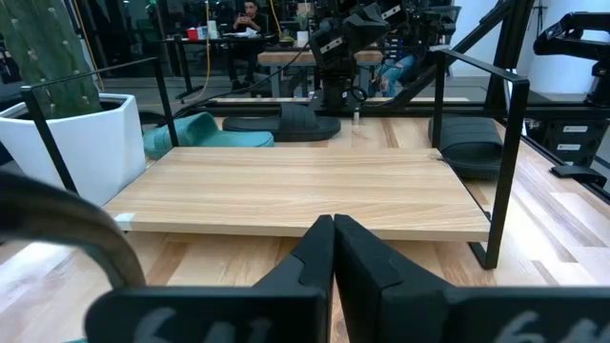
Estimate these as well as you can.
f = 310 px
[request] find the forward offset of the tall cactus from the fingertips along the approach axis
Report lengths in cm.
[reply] 25.6
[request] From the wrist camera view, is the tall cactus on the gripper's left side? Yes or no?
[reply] yes
